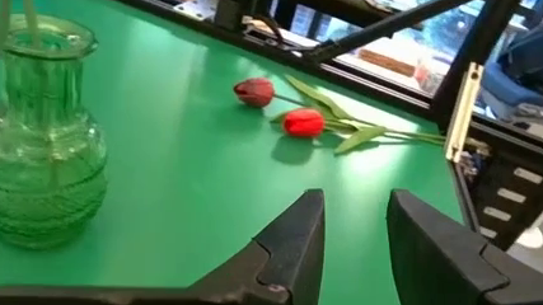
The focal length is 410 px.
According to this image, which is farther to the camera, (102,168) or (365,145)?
(365,145)

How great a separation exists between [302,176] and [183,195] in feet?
0.417

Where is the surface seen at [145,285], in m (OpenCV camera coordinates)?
(-0.080, 0.085, 0.275)

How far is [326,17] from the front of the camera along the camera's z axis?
1.046 metres

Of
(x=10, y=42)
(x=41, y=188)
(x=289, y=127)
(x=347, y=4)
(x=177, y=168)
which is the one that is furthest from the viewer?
(x=347, y=4)

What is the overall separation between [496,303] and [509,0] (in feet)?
2.019

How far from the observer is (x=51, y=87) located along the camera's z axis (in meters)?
0.224

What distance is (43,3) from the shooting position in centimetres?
57.2

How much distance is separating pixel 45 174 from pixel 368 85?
0.508 metres

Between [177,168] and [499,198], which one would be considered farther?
[499,198]

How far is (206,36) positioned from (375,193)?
14.92 inches

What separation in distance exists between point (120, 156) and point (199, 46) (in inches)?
11.53

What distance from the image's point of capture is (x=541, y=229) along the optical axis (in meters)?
2.158

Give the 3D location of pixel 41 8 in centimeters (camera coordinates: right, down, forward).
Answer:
(-29.7, -18.8, 55.6)

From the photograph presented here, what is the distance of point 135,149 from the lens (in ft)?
1.254

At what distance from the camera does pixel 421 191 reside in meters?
0.468

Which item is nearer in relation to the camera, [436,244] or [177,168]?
[436,244]

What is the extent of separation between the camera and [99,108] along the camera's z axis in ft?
1.367

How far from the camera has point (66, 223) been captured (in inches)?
10.27

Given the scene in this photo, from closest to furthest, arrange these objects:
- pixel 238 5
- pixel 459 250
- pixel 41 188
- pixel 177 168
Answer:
pixel 459 250
pixel 41 188
pixel 177 168
pixel 238 5

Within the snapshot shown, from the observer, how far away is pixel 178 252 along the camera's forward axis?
30.3cm

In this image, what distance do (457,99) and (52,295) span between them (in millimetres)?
665

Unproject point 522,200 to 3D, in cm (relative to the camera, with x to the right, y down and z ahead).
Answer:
(43.2, 8.3, 67.1)
